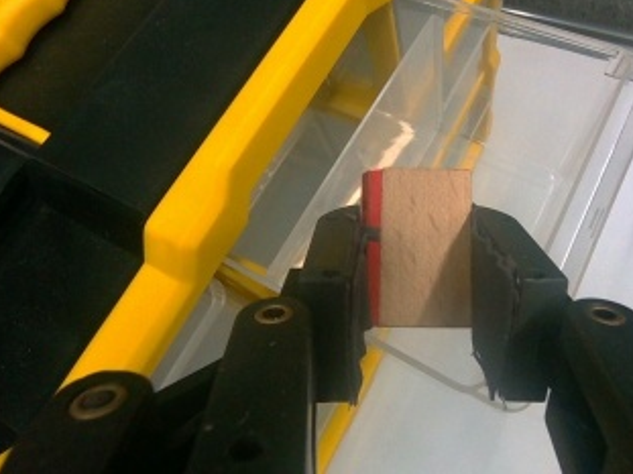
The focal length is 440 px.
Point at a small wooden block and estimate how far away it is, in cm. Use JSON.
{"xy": [424, 200], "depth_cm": 8.6}
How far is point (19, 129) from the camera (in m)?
0.141
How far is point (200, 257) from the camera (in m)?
0.116
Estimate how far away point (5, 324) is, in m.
0.120
